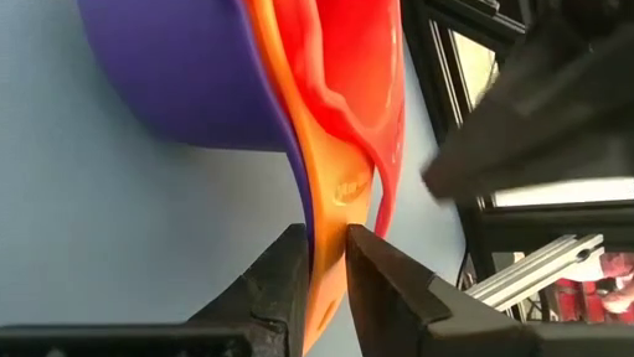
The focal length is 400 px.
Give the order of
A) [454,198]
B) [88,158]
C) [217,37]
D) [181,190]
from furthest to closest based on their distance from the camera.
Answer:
[454,198] → [181,190] → [88,158] → [217,37]

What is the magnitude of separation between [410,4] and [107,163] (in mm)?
270

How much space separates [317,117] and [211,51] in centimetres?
2.5

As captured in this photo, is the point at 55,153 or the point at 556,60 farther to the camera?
the point at 556,60

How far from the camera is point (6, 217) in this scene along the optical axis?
0.081 m

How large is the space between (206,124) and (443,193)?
8.5cm

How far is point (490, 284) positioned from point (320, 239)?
0.951 feet

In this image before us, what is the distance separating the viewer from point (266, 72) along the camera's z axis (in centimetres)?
7.5

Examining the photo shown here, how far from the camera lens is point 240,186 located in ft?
0.468

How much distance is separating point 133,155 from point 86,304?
0.131 feet

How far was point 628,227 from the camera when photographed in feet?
1.094

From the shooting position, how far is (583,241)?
34.3 centimetres

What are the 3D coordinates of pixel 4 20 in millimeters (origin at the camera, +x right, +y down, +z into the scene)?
(-70, -35, 83)

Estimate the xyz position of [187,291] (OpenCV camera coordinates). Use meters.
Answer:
(-0.039, 0.034, 0.119)

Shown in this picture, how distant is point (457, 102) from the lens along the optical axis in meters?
0.348

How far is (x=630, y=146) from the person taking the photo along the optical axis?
125 millimetres

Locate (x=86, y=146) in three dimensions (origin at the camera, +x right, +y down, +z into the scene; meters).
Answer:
(-0.058, -0.008, 0.097)

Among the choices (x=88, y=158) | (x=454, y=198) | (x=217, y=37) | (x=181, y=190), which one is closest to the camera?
(x=217, y=37)

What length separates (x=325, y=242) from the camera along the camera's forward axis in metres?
0.097

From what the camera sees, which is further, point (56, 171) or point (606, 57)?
point (606, 57)

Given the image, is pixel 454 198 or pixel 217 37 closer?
pixel 217 37

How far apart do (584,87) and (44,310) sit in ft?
0.498

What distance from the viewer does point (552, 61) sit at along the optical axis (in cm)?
13.1
